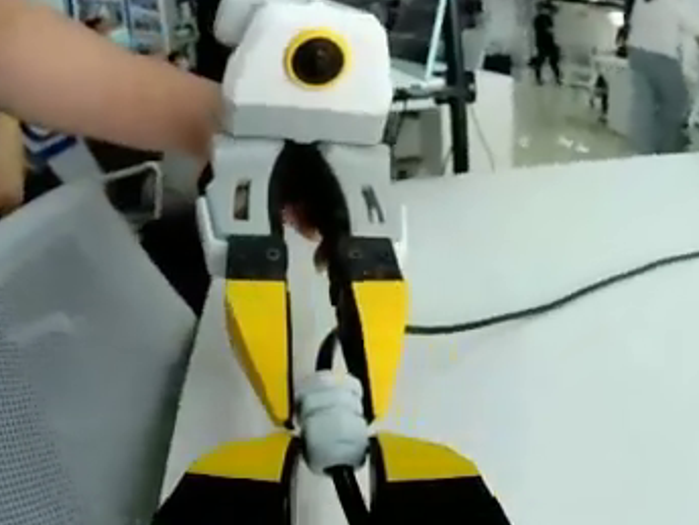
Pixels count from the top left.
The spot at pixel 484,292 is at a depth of 38.4 cm.
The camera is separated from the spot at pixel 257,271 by 14.8 cm.
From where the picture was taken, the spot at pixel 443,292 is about 39.2 cm away.
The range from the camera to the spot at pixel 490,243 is 46.6 cm.
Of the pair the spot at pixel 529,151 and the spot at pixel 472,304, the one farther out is the spot at pixel 529,151.
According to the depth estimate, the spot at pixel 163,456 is 26.8 cm from the camera.
